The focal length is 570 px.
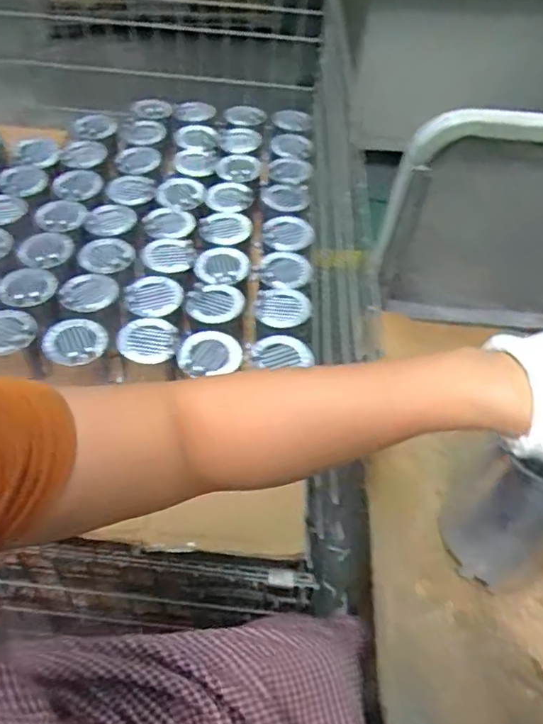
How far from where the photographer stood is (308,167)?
1.153 meters

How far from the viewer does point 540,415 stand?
33.0 centimetres

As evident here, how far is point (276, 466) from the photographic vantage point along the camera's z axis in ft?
1.185

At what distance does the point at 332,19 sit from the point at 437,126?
0.766 meters

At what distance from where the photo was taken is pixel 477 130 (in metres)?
0.490

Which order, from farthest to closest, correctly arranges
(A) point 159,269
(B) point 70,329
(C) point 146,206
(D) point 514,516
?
(C) point 146,206 > (A) point 159,269 > (B) point 70,329 > (D) point 514,516

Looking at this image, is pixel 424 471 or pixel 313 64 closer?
pixel 424 471

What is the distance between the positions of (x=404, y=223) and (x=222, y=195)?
1.890ft

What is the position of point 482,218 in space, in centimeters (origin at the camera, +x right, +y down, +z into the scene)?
(22.0, -15.1, 60.1)

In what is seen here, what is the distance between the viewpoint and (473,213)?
595 millimetres

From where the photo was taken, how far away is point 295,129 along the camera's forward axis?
48.91 inches

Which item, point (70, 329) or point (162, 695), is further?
point (70, 329)

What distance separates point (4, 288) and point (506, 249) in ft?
2.300

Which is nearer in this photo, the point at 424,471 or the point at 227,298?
the point at 424,471

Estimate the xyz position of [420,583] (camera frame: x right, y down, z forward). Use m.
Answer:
(0.119, 0.178, 0.463)

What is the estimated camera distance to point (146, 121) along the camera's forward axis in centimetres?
120.3

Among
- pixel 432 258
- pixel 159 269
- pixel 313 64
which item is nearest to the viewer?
pixel 432 258

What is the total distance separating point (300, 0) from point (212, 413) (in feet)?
3.286

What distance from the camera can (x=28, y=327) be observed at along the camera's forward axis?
0.802 m

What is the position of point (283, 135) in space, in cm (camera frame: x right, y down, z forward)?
(2.4, -48.6, 121.1)

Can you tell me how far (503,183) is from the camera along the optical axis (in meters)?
0.563

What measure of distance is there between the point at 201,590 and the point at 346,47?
3.557ft

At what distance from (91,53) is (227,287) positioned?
2095 millimetres
